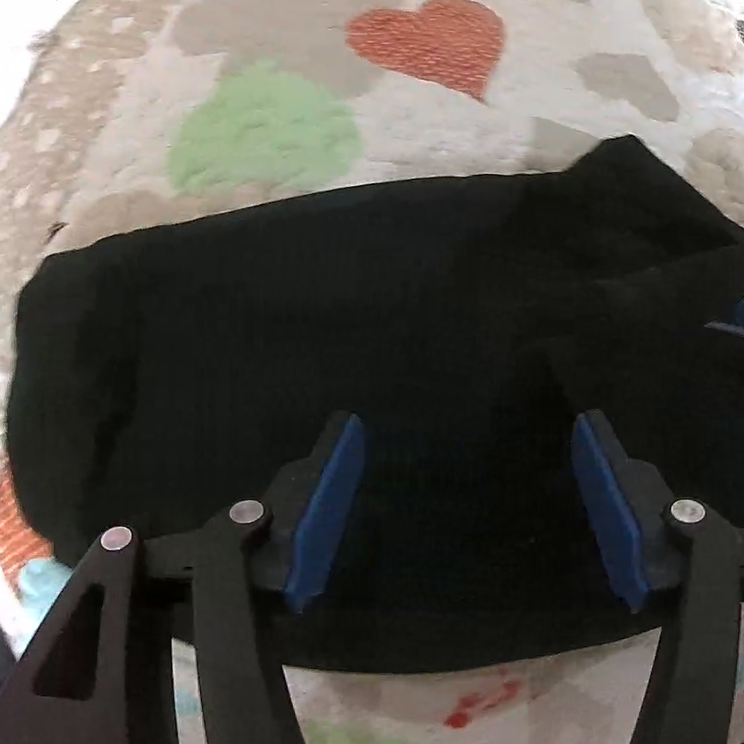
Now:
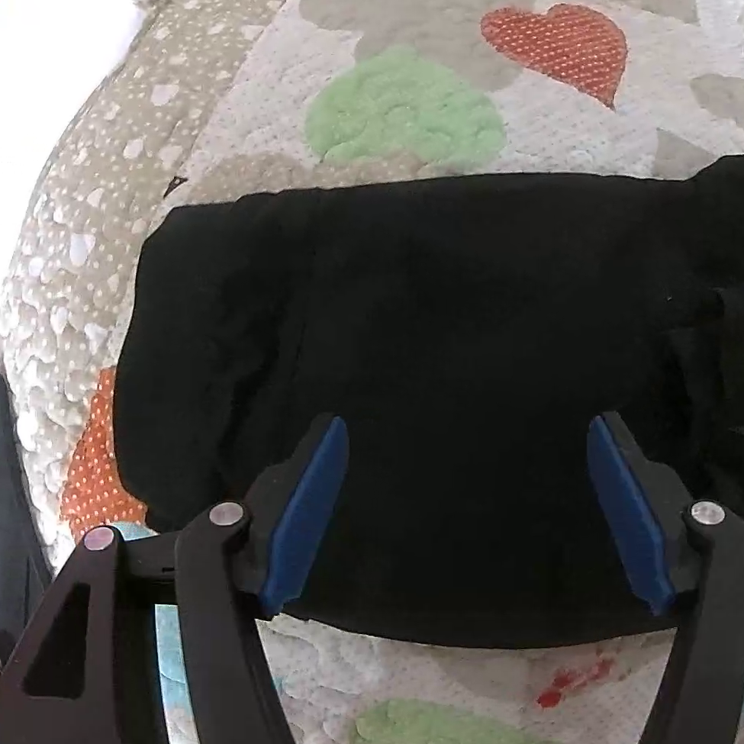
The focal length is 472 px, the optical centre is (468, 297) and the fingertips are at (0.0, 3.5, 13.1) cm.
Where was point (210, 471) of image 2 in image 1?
[83, 511]
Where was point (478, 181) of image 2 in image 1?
[322, 198]
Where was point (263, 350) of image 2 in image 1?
[120, 390]
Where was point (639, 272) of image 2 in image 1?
[499, 277]
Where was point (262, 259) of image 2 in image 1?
[103, 303]
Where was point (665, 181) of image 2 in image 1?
[538, 175]
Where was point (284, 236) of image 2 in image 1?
[122, 279]
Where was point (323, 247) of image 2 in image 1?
[166, 285]
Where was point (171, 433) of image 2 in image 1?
[54, 473]
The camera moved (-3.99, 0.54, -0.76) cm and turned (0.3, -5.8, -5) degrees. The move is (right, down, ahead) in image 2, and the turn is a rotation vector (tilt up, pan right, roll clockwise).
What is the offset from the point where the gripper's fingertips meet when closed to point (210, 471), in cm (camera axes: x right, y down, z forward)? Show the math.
Match in image 1: (83, 511)
Lens distortion: too large to triangulate
Depth: about 12.7 cm
Right of the camera: about -8.2 cm
Down from the camera: about 5.5 cm
From the fingertips = (right, down, depth) - fingertips = (-8.2, 5.5, 12.7) - (0.0, 3.5, 13.1) = (-8.2, 2.0, -0.4) cm
Is that point where the fingertips would close? no
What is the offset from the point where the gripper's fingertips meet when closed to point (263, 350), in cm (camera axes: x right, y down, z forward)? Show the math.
Match in image 1: (120, 390)
Lens distortion: too large to triangulate
Depth: about 14.6 cm
Right of the camera: about -6.8 cm
Down from the camera: about 1.8 cm
From the fingertips = (right, down, depth) - fingertips = (-6.8, 1.8, 14.6) - (0.0, 3.5, 13.1) = (-6.8, -1.7, 1.5) cm
Is that point where the fingertips would close? no
